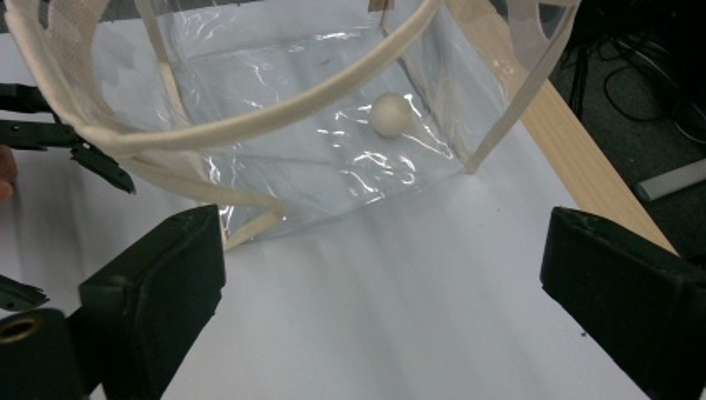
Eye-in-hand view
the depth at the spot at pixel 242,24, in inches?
15.3in
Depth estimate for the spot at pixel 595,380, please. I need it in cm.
29.1cm
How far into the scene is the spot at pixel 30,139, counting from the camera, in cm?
20.8cm
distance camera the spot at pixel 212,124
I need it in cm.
12.2cm
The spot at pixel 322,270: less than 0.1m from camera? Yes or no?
no
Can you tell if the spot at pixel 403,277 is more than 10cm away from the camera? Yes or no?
yes
